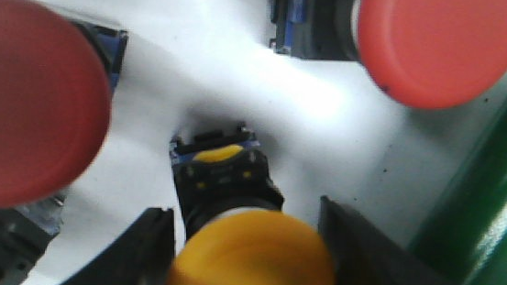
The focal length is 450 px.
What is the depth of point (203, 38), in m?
0.155
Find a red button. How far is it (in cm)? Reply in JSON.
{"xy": [30, 94], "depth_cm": 7.6}
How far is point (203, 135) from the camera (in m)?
0.165
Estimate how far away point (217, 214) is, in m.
0.112
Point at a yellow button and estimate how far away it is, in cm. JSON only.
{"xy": [250, 282], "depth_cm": 9.6}
